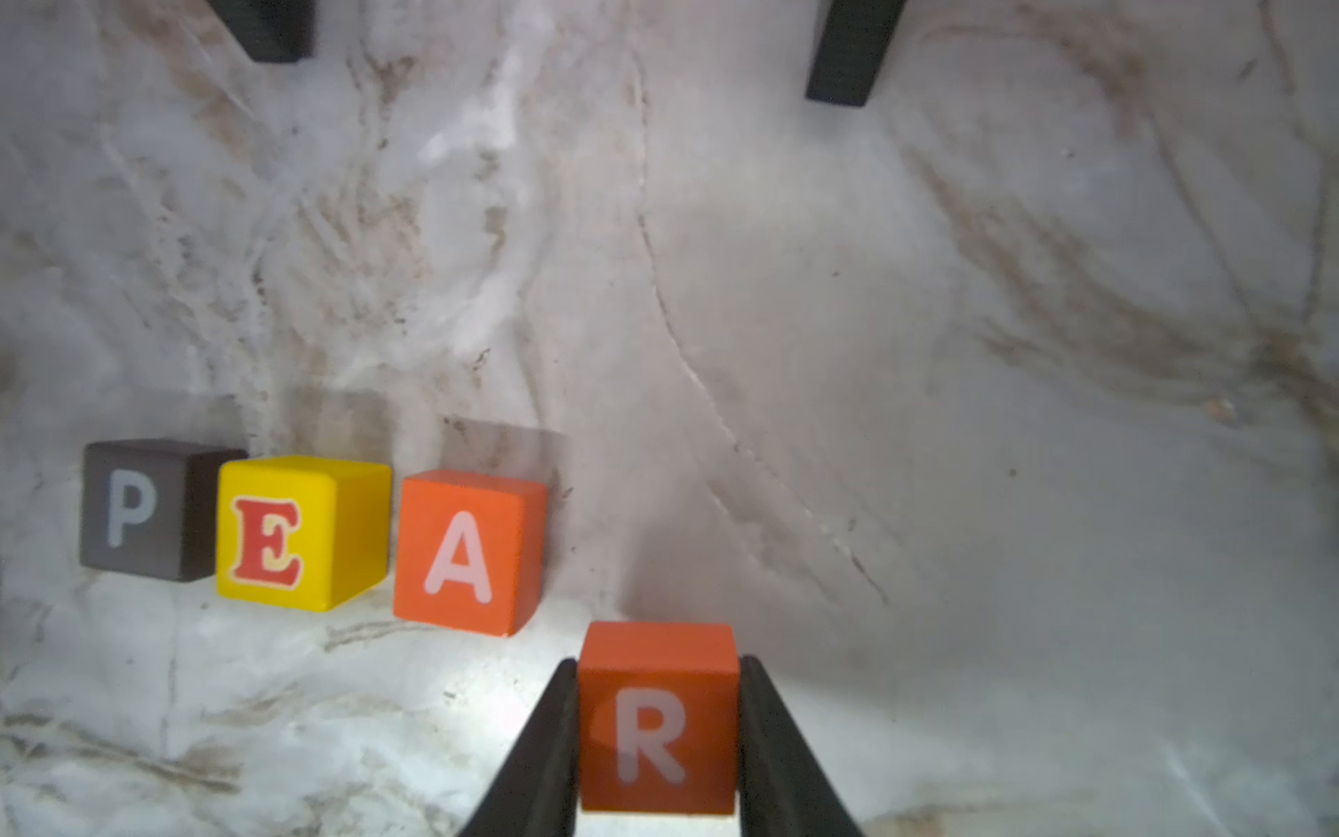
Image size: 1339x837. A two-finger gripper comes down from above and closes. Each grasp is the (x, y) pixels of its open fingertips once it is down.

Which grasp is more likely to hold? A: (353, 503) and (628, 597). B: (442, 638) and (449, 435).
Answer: B

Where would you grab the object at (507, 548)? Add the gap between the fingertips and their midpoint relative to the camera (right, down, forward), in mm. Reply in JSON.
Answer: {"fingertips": [[464, 428], [512, 655]], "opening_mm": 53, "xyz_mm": [-42, 28, 115]}

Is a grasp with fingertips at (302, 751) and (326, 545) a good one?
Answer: No

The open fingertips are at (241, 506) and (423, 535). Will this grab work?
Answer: Yes

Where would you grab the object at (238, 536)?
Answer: [[278, 615], [377, 418]]

